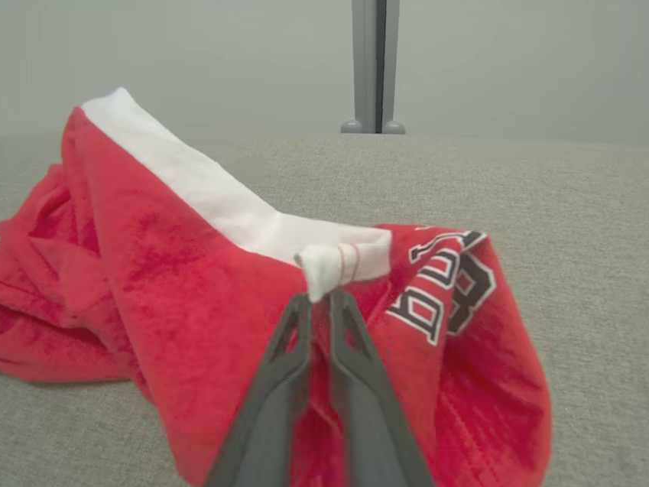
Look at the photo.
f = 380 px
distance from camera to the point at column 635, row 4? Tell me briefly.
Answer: The z-distance from the camera to the point at column 635, row 4 is 0.493 meters.
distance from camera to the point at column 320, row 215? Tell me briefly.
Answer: The z-distance from the camera to the point at column 320, row 215 is 0.246 meters.
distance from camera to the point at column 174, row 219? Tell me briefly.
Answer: The z-distance from the camera to the point at column 174, row 219 is 0.130 meters.
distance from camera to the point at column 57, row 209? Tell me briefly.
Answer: The z-distance from the camera to the point at column 57, row 209 is 0.161 meters.
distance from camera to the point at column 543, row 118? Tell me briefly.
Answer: The z-distance from the camera to the point at column 543, row 118 is 0.608 meters.
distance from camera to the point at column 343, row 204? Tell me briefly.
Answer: The z-distance from the camera to the point at column 343, row 204 is 0.256 meters.
